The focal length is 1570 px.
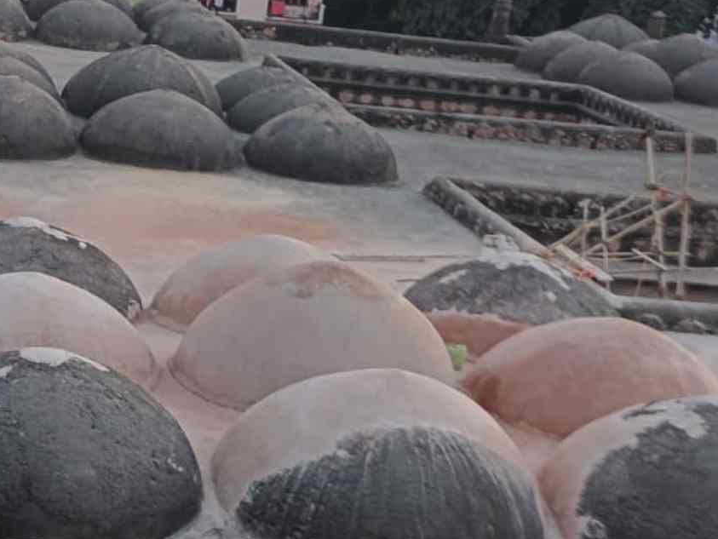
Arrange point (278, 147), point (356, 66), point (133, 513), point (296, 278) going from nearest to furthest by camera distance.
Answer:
1. point (133, 513)
2. point (296, 278)
3. point (278, 147)
4. point (356, 66)

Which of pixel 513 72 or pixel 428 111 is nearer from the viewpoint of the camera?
pixel 428 111

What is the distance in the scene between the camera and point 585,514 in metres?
8.47

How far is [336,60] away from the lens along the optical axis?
32.9 m

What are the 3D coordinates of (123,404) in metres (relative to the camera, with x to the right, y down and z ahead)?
(-1.25, 0.72, 8.26)

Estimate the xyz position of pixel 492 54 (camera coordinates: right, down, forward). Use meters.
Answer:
(3.20, -5.16, 37.89)

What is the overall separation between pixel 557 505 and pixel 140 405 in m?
2.36

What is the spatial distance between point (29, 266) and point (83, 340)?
5.34 ft

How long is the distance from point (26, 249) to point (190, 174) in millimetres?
8296

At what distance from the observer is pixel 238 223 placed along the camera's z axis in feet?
55.4

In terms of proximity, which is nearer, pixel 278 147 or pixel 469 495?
pixel 469 495

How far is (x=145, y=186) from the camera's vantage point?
18.2 metres

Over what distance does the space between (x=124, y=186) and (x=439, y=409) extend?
10.2 m

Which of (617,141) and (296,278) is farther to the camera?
(617,141)

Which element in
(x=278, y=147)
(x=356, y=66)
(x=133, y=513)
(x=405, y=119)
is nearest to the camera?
(x=133, y=513)

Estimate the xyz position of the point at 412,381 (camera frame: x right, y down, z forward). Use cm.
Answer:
(29, 61, 857)

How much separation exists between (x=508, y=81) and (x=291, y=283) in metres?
23.0

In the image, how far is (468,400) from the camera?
29.0ft

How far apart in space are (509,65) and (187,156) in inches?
763

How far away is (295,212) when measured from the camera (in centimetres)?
1784

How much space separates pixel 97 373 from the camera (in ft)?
27.7

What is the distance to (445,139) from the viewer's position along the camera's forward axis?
85.6 ft

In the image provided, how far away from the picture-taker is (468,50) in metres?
37.6
